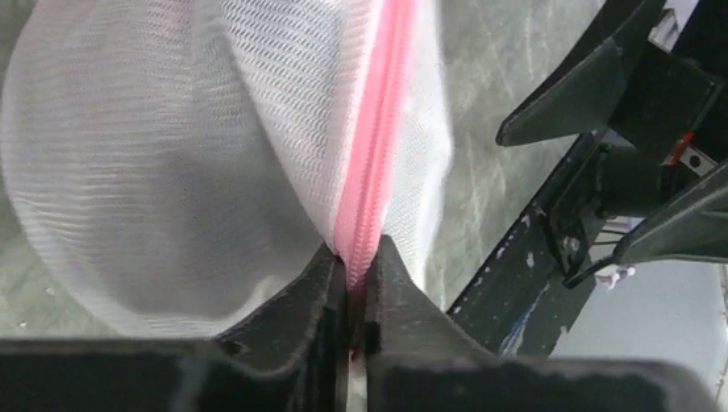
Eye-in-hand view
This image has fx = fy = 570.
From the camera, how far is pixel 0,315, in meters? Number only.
0.198

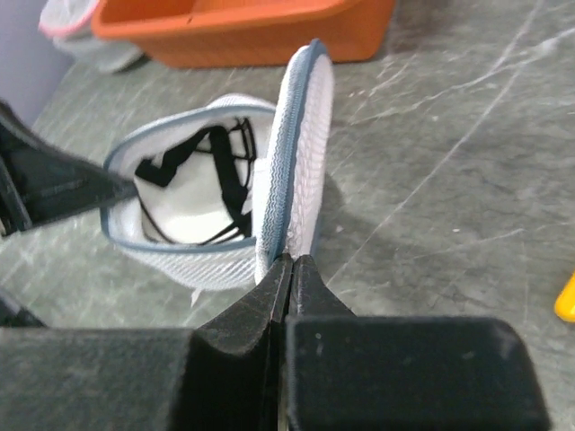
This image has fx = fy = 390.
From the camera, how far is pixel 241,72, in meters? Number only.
0.491

